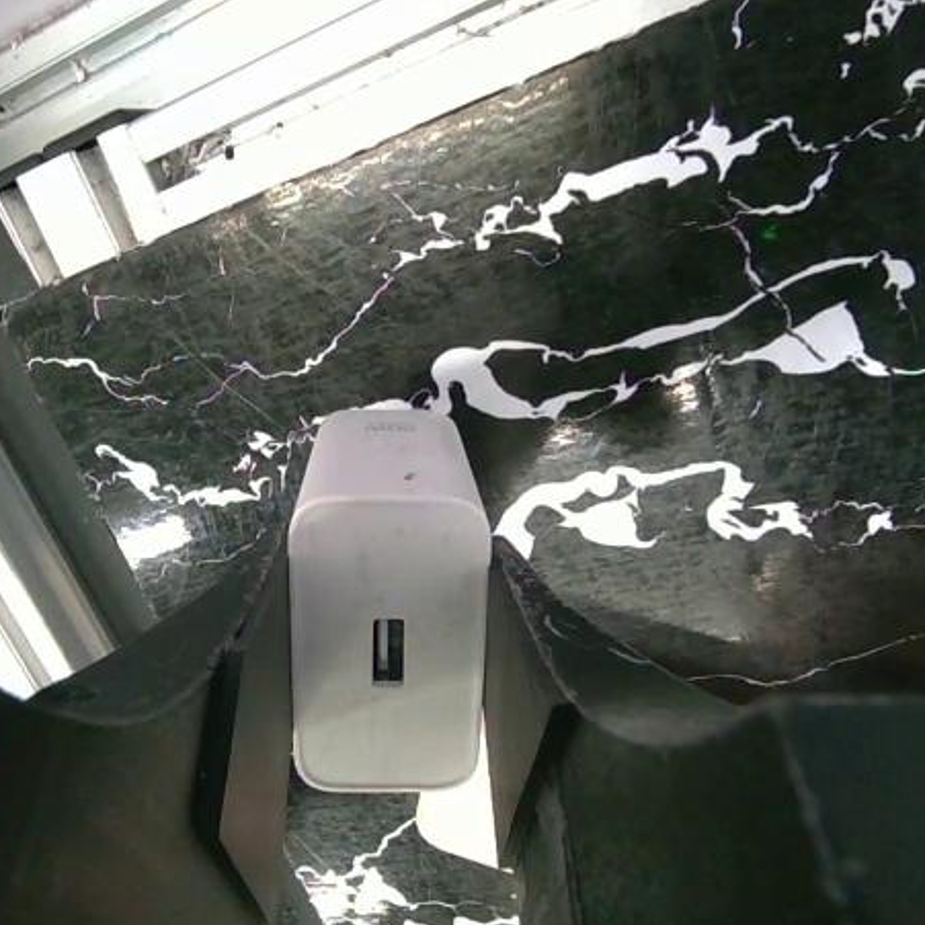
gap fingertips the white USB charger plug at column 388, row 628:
22 millimeters
